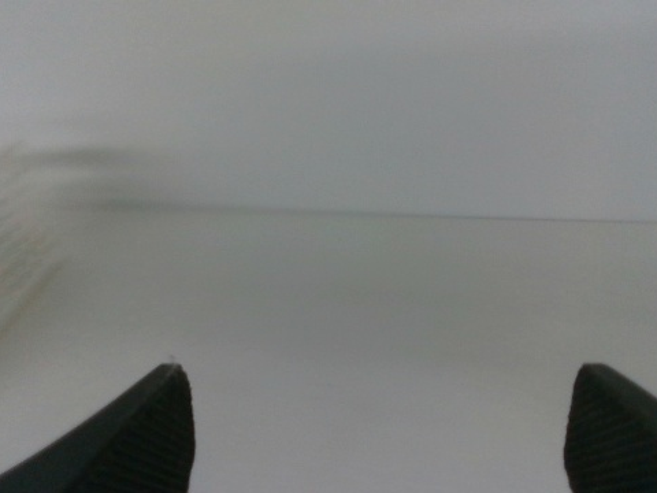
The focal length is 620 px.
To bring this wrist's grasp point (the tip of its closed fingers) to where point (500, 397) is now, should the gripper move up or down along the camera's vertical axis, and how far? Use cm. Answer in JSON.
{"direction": "down", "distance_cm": 7.4}

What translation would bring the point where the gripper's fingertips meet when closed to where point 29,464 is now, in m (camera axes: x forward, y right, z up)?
(-0.037, -0.048, 0.004)

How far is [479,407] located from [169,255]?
370 millimetres

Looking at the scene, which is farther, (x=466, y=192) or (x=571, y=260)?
(x=466, y=192)

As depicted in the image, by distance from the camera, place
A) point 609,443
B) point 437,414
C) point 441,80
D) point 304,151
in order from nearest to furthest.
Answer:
point 609,443 < point 437,414 < point 441,80 < point 304,151

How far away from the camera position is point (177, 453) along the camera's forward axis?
11.0 centimetres

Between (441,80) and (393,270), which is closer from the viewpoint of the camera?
(441,80)

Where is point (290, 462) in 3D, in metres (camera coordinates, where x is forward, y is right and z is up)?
(0.429, -0.026, -0.149)

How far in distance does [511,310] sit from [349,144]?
0.218 m

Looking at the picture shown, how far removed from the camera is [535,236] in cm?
56.0

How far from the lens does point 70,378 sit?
542 mm

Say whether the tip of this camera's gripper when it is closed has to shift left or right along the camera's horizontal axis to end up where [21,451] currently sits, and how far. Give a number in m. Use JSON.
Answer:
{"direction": "left", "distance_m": 0.249}

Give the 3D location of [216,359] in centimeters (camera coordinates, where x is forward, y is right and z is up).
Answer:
(52.3, -9.4, -9.5)

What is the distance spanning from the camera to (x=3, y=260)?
0.607 metres

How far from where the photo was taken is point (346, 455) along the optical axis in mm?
424

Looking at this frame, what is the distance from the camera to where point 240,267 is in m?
0.614

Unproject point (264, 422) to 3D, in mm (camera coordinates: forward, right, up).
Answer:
(460, -47, -131)

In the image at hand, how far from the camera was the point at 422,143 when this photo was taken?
56.6cm

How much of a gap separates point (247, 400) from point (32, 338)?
25.0 cm

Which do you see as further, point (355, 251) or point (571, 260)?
point (355, 251)

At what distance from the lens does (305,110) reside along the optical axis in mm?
585

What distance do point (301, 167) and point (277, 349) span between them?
0.205 meters

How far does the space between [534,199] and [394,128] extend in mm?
144

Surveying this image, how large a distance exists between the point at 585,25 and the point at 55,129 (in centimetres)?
56.7

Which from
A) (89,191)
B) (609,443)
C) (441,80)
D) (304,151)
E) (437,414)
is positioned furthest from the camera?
(89,191)

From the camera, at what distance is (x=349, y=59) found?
0.533 metres

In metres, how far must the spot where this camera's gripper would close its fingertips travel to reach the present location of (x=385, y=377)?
0.359
